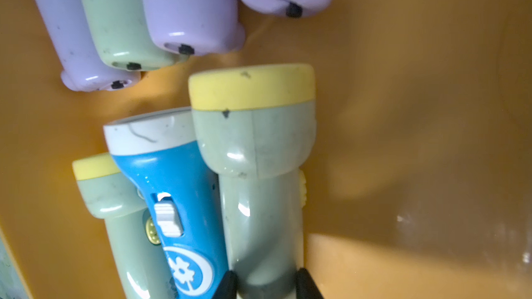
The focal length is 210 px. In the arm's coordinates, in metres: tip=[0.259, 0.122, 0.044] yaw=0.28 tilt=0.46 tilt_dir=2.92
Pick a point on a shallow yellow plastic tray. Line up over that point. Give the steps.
Shallow yellow plastic tray: at (429, 126)
Spot straight below the gripper: (262, 278)
Offset right in the image ≈ 0.058 m
Offset up in the image ≈ 0.063 m
Image right, in the arm's axes = (cos(yaw), sin(yaw)) = (cos(0.28), sin(0.28)) = (0.961, 0.276)
Image up, in the arm's axes = (-sin(yaw), cos(yaw)) = (-0.276, 0.961)
Move = offset right × image right + offset up × image up = 0.058 × (0.961, 0.276) + 0.063 × (-0.276, 0.961) = (0.038, 0.077) m
New position = tip + move = (0.259, 0.122) + (0.038, 0.077) = (0.297, 0.199) m
Length of the move = √(0.038² + 0.077²) = 0.086 m
Lined up before moving (within 0.02 m)? 0.086 ≥ 0.02, so no
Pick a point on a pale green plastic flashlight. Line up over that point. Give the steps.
Pale green plastic flashlight: at (256, 165)
Spot straight below the gripper: (262, 278)
Offset right in the image ≈ 0.005 m (measured parallel to the ground, though from here the point appears left of the landing spot)
Offset up in the image ≈ 0.054 m
Image right, in the arm's axes = (cos(yaw), sin(yaw)) = (cos(0.28), sin(0.28)) = (0.961, 0.276)
Image up, in the arm's axes = (-sin(yaw), cos(yaw)) = (-0.276, 0.961)
Move = offset right × image right + offset up × image up = 0.005 × (0.961, 0.276) + 0.054 × (-0.276, 0.961) = (-0.010, 0.053) m
New position = tip + move = (0.259, 0.122) + (-0.010, 0.053) = (0.249, 0.175) m
Length of the move = √((-0.010)² + 0.053²) = 0.054 m
Lined up before moving (within 0.02 m)? 0.054 ≥ 0.02, so no
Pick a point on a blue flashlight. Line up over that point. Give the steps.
Blue flashlight: at (172, 198)
Spot straight below the gripper: (262, 278)
Offset right in the image ≈ -0.036 m
Offset up in the image ≈ 0.035 m
Image right, in the arm's axes = (cos(yaw), sin(yaw)) = (cos(0.28), sin(0.28)) = (0.961, 0.276)
Image up, in the arm's axes = (-sin(yaw), cos(yaw)) = (-0.276, 0.961)
Move = offset right × image right + offset up × image up = -0.036 × (0.961, 0.276) + 0.035 × (-0.276, 0.961) = (-0.044, 0.024) m
New position = tip + move = (0.259, 0.122) + (-0.044, 0.024) = (0.215, 0.146) m
Length of the move = √((-0.044)² + 0.024²) = 0.050 m
Lined up before moving (within 0.02 m)? 0.050 ≥ 0.02, so no
